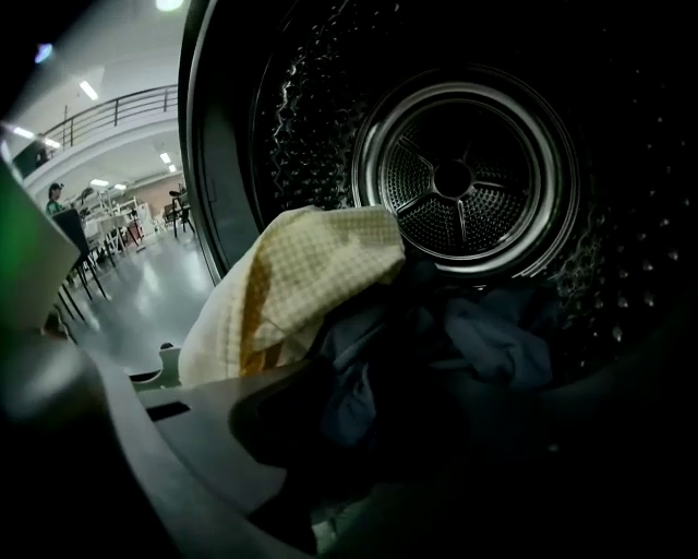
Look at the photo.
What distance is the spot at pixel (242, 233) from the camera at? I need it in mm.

roughly 214 millimetres

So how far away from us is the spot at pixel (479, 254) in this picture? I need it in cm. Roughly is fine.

roughly 36 centimetres

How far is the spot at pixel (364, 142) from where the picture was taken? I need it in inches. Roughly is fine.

roughly 16 inches

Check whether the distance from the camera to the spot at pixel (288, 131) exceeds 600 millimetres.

no

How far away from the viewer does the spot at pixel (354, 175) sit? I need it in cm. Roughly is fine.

roughly 46 centimetres

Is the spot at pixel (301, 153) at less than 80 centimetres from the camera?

yes

